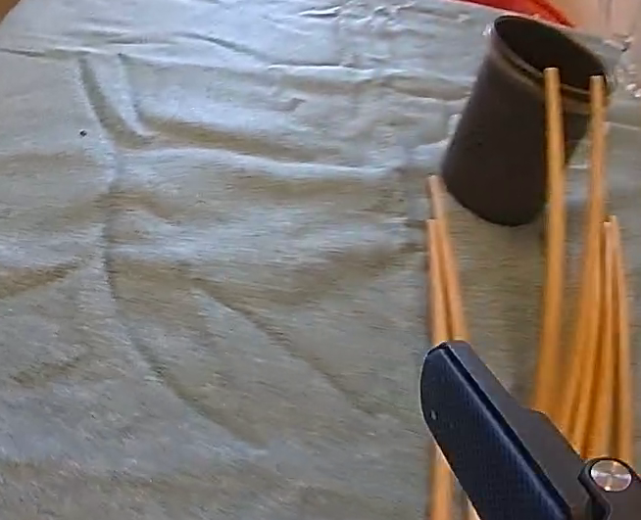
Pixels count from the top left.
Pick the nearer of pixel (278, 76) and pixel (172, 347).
pixel (172, 347)

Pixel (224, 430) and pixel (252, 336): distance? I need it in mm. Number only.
49

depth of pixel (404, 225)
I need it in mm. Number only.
337

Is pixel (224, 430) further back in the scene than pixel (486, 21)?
no

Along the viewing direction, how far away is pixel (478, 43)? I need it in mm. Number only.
533

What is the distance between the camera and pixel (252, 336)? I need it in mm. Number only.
266

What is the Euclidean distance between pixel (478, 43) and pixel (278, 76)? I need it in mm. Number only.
226

